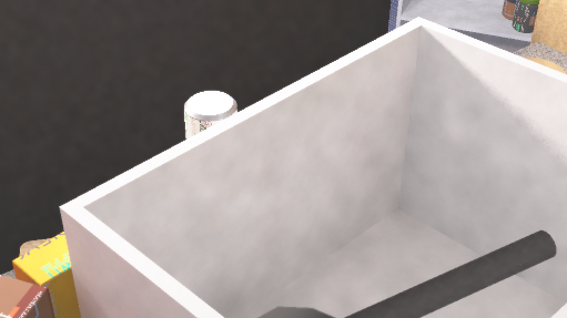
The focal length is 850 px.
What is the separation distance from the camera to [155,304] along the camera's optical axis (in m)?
0.531

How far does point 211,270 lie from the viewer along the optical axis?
0.723 metres

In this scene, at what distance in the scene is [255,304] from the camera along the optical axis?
0.799m

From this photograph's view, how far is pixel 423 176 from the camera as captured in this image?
879 millimetres

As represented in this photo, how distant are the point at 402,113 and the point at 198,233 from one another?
0.264 metres

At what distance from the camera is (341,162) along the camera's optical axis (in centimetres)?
80.1

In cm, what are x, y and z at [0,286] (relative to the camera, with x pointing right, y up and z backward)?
(-20.2, -9.1, -59.2)

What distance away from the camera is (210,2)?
1246 mm

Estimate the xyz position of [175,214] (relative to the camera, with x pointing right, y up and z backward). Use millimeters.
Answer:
(-84, -43, -656)

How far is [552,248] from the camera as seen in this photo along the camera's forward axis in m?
0.718

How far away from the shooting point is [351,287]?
32.54 inches

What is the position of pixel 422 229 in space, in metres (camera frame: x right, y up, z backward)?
(0.144, -0.074, -0.898)

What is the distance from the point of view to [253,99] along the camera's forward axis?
4.579 ft
